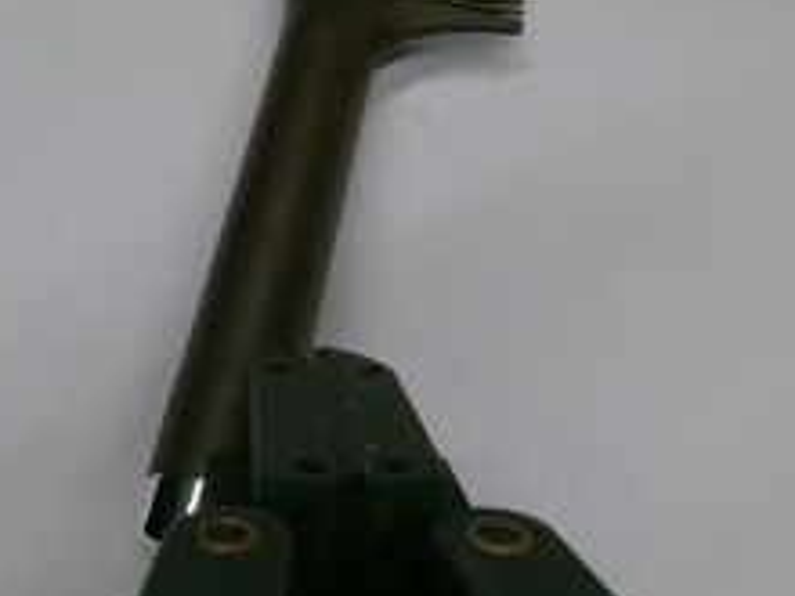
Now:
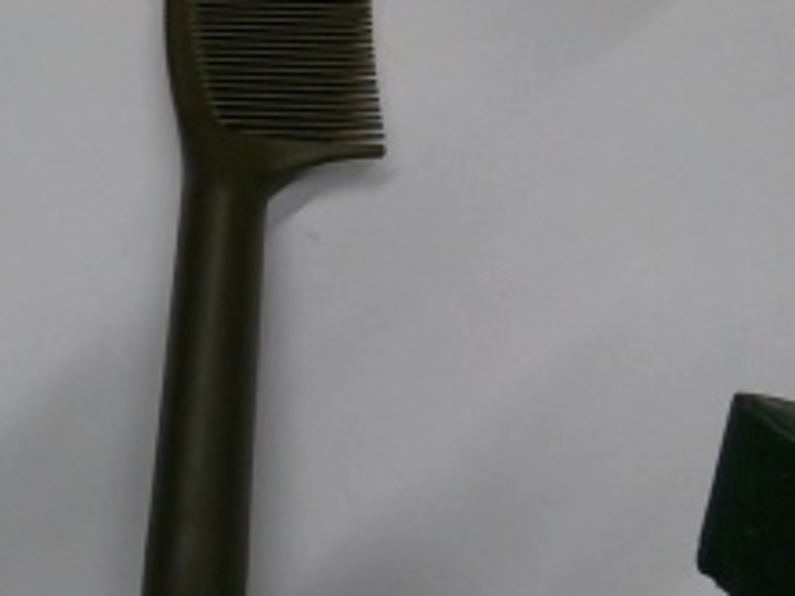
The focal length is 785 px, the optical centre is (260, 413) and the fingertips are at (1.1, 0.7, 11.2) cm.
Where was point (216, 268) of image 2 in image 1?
[309, 111]
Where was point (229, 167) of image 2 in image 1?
[345, 1]
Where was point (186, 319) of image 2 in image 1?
[263, 159]
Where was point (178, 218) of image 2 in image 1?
[274, 57]
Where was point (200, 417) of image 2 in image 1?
[261, 266]
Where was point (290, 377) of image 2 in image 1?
[372, 259]
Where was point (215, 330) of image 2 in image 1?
[295, 176]
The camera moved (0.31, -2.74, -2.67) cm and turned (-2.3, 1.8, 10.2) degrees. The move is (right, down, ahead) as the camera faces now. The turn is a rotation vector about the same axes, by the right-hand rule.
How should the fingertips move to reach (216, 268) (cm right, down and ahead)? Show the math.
In image 1: (309, 111)
Lens distortion: small
With the camera's turn undone = (309, 111) rotated by (2.3, -1.8, -10.2) degrees = (227, 73)
Disparity in y = 73 - 268 = -195 px
Pixels from centre = 73 - 413 = -340 px
Depth = (focal length * move down - pixels from centre * move ahead) / disparity = (785 * (-2.74) - (-340) * (-2.67)) / (-195) = (-2150.9 - 907.8) / (-195) = -3058.7 / (-195) = 15.7 cm
Right of the camera = (x - centre x) * depth / focal length = (216 - 260) * 15.7 / 785 = -0.9 cm
Down from the camera = (y - centre y) * depth / focal length = (268 - 413) * 15.7 / 785 = -2.9 cm
Offset = (right, down, depth) - fingertips = (-0.9, -2.9, 15.7) - (1.1, 0.7, 11.2) = (-2.0, -3.6, 4.5) cm
Between the fingers? no
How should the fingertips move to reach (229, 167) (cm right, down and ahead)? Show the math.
In image 1: (345, 1)
Lens distortion: small
With the camera's turn undone = (345, 1) rotated by (2.3, -1.8, -10.2) degrees = (243, -46)
Disparity in y = -46 - 167 = -213 px
Pixels from centre = -46 - 413 = -459 px
Depth = (focal length * move down - pixels from centre * move ahead) / disparity = (785 * (-2.74) - (-459) * (-2.67)) / (-213) = (-2150.9 - 1225.53) / (-213) = -3376.43 / (-213) = 15.9 cm
Right of the camera = (x - centre x) * depth / focal length = (229 - 260) * 15.9 / 785 = -0.6 cm
Down from the camera = (y - centre y) * depth / focal length = (167 - 413) * 15.9 / 785 = -5.0 cm
Offset = (right, down, depth) - fingertips = (-0.6, -5.0, 15.9) - (1.1, 0.7, 11.2) = (-1.7, -5.7, 4.7) cm
Between the fingers? no
